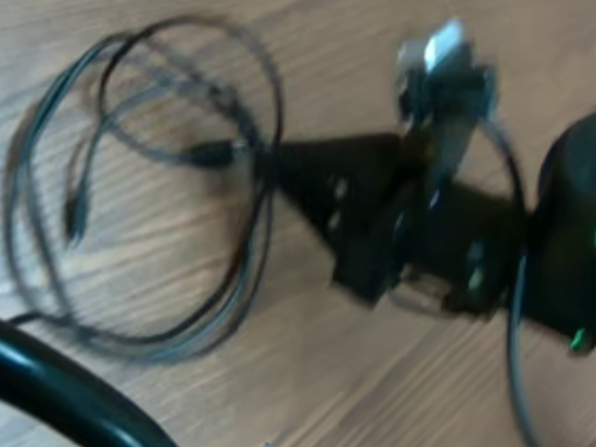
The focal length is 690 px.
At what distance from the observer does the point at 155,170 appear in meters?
0.444

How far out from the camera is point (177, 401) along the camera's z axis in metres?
0.422

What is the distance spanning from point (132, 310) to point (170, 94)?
14.8 cm

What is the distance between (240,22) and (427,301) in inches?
10.29

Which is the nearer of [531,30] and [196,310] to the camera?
[196,310]

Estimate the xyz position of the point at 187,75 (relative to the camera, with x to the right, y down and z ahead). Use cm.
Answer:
(-7.6, -10.0, 47.1)

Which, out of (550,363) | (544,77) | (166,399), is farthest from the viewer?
(544,77)

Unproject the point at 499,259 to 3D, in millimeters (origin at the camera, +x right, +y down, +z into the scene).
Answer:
(97, 18, 344)

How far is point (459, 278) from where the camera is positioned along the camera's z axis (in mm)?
354

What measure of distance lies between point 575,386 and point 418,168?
0.403 m

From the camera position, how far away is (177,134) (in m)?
0.458

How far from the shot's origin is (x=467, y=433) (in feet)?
1.848

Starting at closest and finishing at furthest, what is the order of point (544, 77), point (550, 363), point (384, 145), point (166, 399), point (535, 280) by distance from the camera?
point (535, 280), point (384, 145), point (166, 399), point (550, 363), point (544, 77)

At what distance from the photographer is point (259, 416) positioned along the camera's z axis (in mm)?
455

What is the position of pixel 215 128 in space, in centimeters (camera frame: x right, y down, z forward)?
(-5.8, -6.5, 47.7)

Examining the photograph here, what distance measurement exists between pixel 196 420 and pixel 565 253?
243mm

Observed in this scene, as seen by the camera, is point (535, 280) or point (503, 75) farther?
point (503, 75)

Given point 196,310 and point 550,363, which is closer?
point 196,310

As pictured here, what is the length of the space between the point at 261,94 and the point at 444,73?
208mm

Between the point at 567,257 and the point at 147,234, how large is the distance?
0.245m

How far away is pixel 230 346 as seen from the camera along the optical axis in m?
0.451

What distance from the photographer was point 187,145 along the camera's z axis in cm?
46.1

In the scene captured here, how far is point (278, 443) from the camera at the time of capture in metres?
0.459
